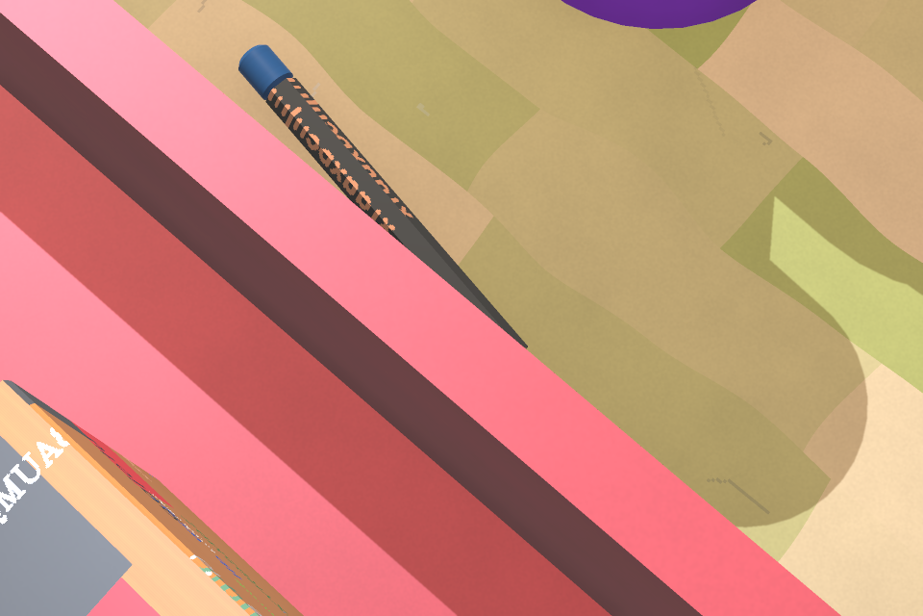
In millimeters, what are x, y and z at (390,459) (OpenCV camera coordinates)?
(-14, 31, 311)

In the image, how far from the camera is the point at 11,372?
31.5 cm

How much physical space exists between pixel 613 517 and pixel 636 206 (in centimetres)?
14.2

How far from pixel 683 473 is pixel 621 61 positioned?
0.295ft

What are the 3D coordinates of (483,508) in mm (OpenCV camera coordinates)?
(4, 41, 309)

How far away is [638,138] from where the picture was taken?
327mm

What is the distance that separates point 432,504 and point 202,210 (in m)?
0.102

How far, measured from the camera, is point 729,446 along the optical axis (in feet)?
1.030

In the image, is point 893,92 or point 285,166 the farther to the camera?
point 893,92

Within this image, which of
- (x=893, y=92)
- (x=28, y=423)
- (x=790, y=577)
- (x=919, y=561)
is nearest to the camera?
(x=790, y=577)

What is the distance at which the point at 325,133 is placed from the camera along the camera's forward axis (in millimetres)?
320

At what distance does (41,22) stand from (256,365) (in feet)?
0.397

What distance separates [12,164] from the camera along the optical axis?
0.324 m

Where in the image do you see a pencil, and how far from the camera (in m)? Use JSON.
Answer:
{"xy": [355, 171], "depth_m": 0.318}

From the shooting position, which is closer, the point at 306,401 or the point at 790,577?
the point at 790,577

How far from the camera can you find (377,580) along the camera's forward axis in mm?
306

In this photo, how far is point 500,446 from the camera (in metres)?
0.198

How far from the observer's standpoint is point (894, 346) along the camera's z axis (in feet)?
1.043
